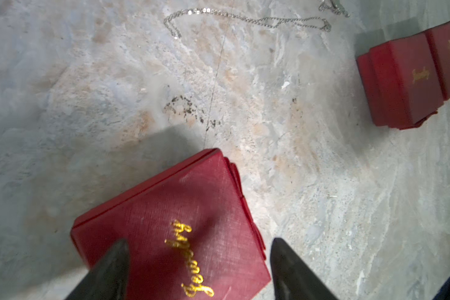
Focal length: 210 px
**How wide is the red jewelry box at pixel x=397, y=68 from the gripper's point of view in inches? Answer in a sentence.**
My estimate is 3.2 inches.

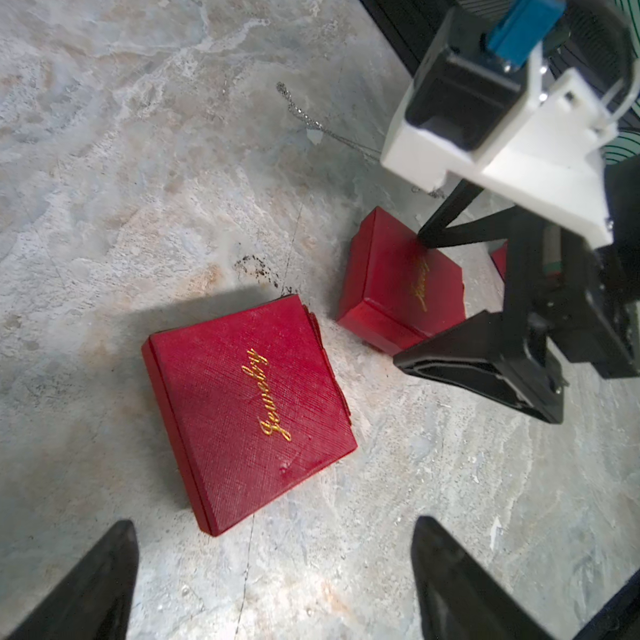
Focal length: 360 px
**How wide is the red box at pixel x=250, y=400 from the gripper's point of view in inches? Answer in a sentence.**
My estimate is 3.5 inches.

